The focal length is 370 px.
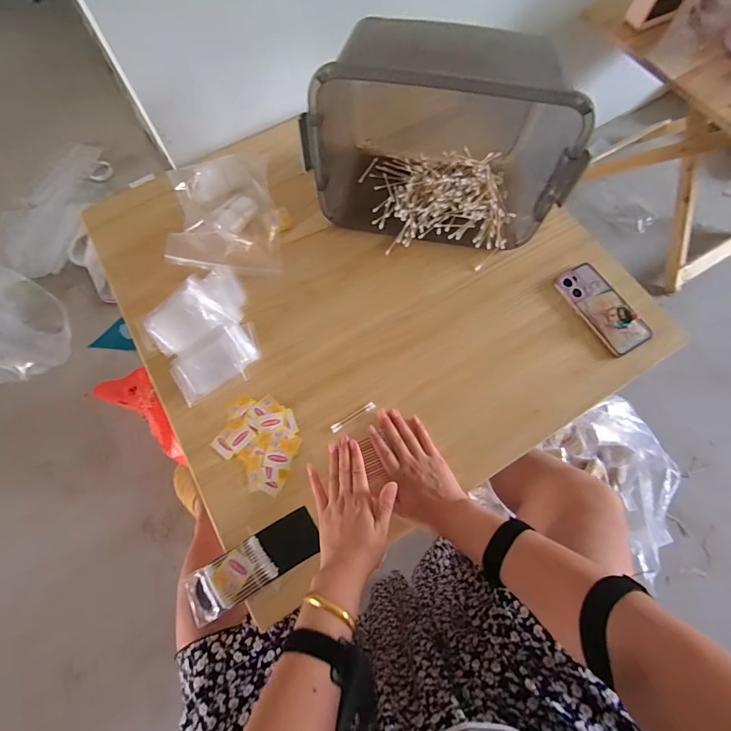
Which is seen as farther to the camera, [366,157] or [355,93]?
[366,157]

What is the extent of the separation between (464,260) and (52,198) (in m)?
1.546

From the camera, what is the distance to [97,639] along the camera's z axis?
3.503 ft

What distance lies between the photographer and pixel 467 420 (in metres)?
0.588

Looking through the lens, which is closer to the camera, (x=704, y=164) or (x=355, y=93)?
(x=355, y=93)

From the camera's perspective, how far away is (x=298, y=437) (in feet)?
1.823

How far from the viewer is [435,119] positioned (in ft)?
2.594

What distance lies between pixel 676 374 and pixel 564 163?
1.587 metres

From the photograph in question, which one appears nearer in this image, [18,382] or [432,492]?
[432,492]

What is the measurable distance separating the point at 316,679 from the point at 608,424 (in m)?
0.991

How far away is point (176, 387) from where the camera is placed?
577mm

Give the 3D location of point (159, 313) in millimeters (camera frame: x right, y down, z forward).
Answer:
(-327, -82, 589)

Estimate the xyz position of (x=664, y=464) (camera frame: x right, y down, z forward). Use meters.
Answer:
(0.731, 0.241, 0.909)

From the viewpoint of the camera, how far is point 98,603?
1085 millimetres

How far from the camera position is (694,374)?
5.086 ft

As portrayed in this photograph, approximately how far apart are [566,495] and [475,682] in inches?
9.99

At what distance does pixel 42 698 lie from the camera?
1000 millimetres

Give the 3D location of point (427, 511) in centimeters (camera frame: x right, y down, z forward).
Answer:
(8.0, 18.6, 47.5)

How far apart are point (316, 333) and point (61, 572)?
1092 mm

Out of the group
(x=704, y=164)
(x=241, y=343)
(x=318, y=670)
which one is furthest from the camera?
(x=704, y=164)

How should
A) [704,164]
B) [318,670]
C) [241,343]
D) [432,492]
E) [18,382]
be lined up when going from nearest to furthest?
[318,670], [432,492], [241,343], [18,382], [704,164]

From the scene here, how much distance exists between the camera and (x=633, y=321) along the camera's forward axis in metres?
0.597

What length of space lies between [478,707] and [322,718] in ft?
0.691
